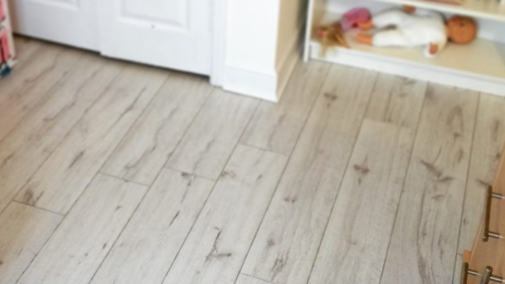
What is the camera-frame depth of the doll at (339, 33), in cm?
283.8
